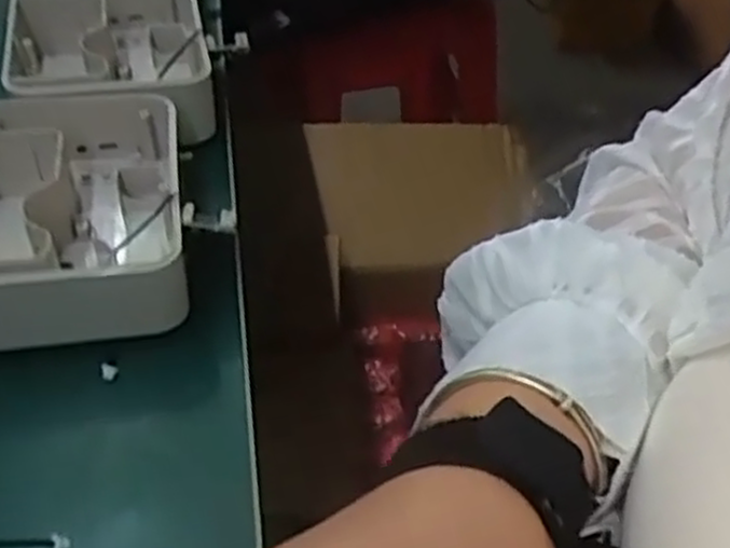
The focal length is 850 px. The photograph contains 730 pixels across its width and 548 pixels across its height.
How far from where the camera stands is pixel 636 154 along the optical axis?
371 mm

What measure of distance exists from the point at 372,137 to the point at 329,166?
0.064 m

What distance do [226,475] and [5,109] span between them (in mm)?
207

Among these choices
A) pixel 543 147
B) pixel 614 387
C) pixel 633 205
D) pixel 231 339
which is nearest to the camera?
pixel 614 387

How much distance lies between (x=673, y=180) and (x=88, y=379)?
0.253 m

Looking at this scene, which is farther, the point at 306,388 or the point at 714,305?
the point at 306,388

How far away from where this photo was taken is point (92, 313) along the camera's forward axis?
0.355 m

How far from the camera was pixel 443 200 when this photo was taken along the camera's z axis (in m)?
1.121

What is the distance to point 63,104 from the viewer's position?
1.397ft

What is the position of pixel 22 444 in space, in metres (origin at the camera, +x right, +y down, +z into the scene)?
(-0.131, 0.066, 0.346)

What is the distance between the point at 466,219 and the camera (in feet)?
3.750

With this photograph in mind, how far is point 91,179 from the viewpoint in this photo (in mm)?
439

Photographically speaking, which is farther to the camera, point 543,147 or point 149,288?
point 543,147

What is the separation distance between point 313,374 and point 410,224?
38.8 centimetres

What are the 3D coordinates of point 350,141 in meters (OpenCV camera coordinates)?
(-0.015, -0.156, 1.014)

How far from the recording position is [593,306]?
0.299 metres

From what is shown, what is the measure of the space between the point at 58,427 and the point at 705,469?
0.810 ft

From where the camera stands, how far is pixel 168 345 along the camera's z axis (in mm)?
375

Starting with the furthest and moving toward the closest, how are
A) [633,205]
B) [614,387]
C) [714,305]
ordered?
[633,205], [614,387], [714,305]

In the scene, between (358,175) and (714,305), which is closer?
(714,305)

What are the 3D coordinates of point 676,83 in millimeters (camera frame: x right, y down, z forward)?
(687, -421, 1814)

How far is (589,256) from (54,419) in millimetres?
218

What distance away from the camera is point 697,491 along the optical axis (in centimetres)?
22.2
